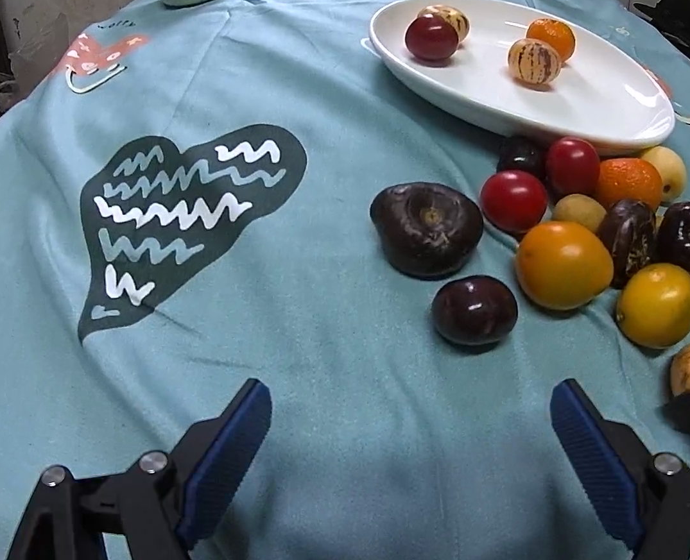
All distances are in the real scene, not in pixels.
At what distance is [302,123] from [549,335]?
7.36 inches

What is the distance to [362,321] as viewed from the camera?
15.6 centimetres

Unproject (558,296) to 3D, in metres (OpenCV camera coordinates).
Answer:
(0.085, 0.007, 0.141)

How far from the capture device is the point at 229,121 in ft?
0.78

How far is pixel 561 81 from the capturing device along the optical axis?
26.7cm

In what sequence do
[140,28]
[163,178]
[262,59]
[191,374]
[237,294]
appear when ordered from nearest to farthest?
[191,374] < [237,294] < [163,178] < [262,59] < [140,28]

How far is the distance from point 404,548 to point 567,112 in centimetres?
29.1

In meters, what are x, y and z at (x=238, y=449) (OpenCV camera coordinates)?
(-0.029, 0.044, 0.093)

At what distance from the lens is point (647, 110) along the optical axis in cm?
23.2

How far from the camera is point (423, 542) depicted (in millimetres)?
105

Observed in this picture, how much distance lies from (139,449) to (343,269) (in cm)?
11.4

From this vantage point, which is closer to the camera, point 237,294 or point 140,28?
point 237,294

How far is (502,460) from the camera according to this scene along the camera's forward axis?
4.73 inches

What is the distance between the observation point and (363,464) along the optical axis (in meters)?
0.12

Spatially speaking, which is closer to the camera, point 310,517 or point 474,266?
point 310,517

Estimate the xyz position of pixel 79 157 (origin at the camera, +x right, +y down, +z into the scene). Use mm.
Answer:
(-194, -84, 226)

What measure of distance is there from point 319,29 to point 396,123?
0.18 metres

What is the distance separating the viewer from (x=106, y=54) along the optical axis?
33.4 cm

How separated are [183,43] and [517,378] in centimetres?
41.1

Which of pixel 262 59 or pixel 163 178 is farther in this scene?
pixel 262 59

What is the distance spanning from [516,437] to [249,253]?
136mm

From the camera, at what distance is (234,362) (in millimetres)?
148

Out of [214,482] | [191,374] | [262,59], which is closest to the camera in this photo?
[214,482]
